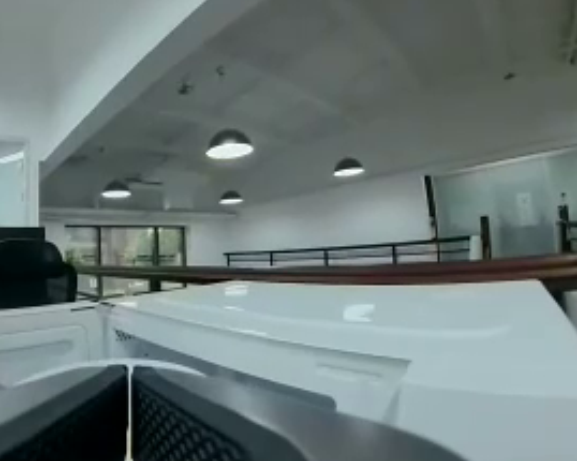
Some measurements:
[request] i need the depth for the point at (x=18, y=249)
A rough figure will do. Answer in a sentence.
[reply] Relative to the camera, the point at (x=18, y=249) sits at a depth of 3ft.
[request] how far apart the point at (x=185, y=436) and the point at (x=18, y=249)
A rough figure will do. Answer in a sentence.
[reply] A string stretched from the point at (x=185, y=436) to the point at (x=18, y=249) would measure 4ft.
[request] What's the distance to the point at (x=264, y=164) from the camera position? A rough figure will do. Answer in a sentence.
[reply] The distance from the camera to the point at (x=264, y=164) is 19ft.
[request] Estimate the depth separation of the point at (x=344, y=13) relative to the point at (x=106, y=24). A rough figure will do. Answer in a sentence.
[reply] In this image, the point at (x=344, y=13) is behind the point at (x=106, y=24) by roughly 4ft.
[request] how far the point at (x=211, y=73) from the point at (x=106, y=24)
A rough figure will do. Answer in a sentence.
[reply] The real-world distance between the point at (x=211, y=73) and the point at (x=106, y=24) is approximately 6ft.
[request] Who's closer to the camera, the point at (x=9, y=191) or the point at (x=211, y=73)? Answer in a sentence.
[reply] Of the point at (x=9, y=191) and the point at (x=211, y=73), the shallower in depth is the point at (x=9, y=191).
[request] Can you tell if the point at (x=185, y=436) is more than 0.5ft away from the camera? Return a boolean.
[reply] False
